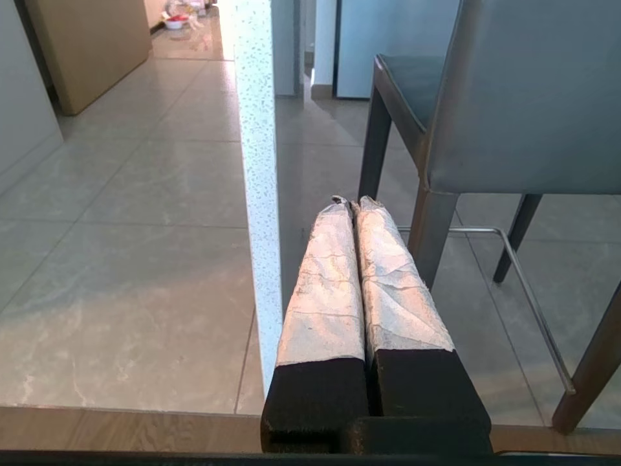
What's the distance to pixel (x=370, y=160) from the camera position? Give it in cm. Just the number.

87.5

which one closer to camera, pixel (x=577, y=388) or pixel (x=528, y=398)?

pixel (x=577, y=388)

Is pixel (x=57, y=173) nearer the camera than pixel (x=129, y=444) is? Yes or no?

no

